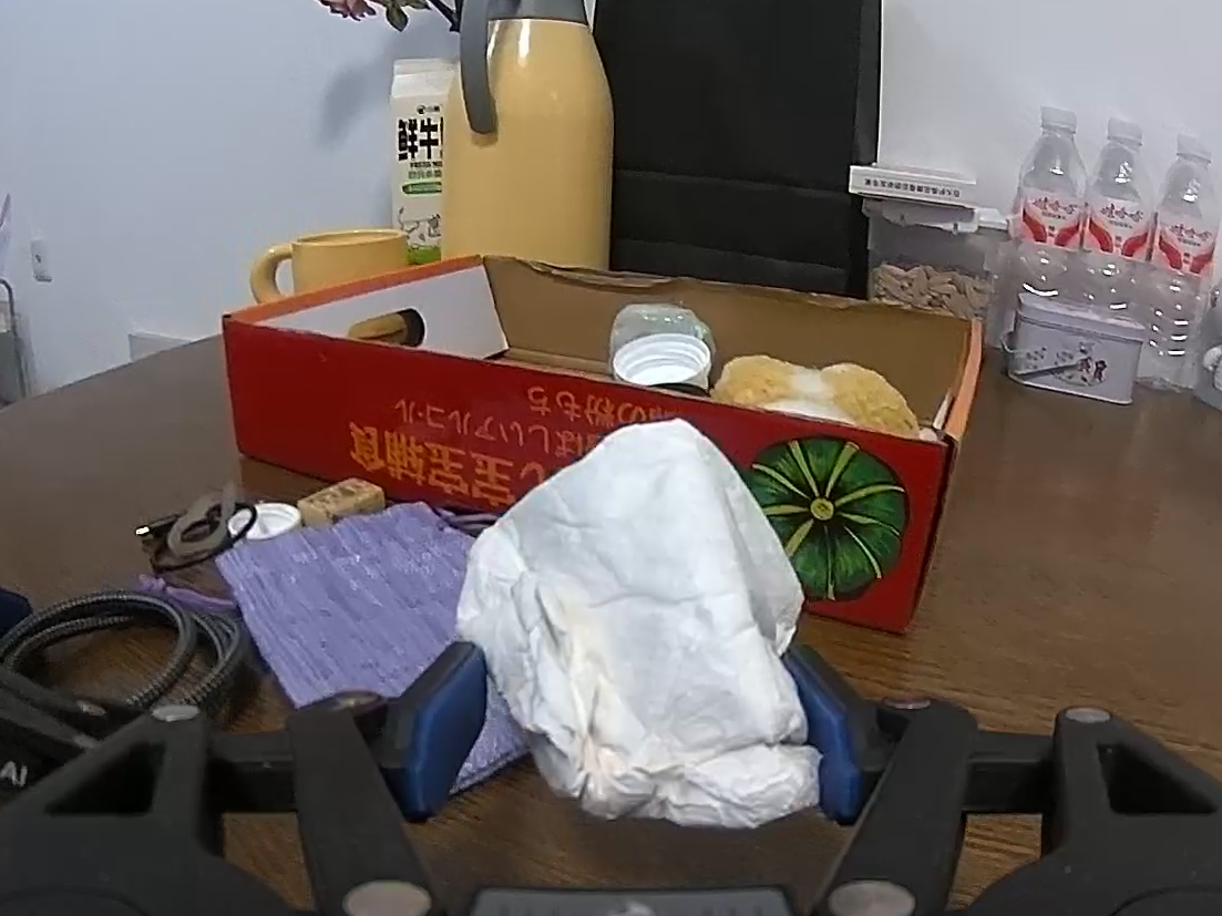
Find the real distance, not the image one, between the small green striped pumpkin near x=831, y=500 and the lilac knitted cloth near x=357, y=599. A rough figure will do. 16cm
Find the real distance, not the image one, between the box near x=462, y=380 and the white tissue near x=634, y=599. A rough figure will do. 19cm
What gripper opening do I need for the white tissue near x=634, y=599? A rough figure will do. 5cm
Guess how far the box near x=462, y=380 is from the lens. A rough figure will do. 30cm
